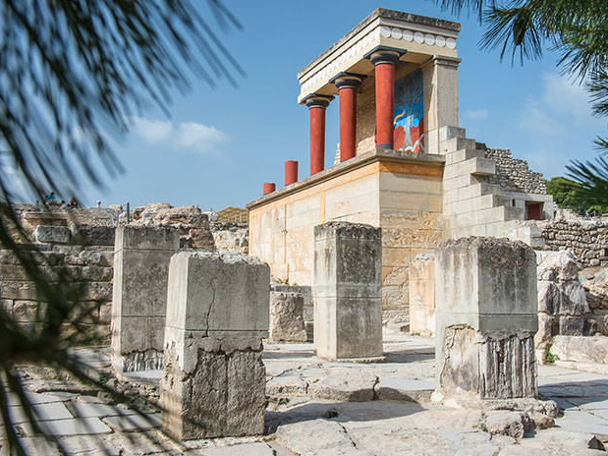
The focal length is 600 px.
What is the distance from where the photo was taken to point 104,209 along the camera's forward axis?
828 inches

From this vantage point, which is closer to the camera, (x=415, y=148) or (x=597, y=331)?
(x=597, y=331)

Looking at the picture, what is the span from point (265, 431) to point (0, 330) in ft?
13.8

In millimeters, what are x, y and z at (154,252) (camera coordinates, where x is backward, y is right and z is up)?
(-7012, -1755, -283)

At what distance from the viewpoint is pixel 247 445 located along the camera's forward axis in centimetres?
452

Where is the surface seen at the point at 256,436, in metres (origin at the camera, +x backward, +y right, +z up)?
(-4.76, -0.38, -1.66)

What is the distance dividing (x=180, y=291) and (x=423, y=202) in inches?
366

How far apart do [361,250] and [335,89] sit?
1109 cm

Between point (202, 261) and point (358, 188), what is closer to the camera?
point (202, 261)

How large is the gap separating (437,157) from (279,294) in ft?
17.5

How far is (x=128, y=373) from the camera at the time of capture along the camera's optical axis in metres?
6.63

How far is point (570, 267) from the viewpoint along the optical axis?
364 inches

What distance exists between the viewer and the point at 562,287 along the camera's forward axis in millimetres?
9157

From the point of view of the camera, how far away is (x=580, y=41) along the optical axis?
14.4 ft

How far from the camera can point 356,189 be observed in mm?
13700

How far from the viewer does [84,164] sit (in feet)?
3.67

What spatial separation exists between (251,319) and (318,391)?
1585 millimetres

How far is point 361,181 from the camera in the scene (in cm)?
1349

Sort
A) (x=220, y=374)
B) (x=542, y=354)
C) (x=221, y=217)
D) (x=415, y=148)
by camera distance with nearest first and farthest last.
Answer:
(x=220, y=374) < (x=542, y=354) < (x=415, y=148) < (x=221, y=217)

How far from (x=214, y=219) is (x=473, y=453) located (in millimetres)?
26529

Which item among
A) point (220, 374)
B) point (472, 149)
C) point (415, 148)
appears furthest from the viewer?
point (415, 148)

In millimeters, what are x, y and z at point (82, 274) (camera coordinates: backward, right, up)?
(-1177, -438, -92)

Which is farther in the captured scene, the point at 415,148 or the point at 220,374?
the point at 415,148
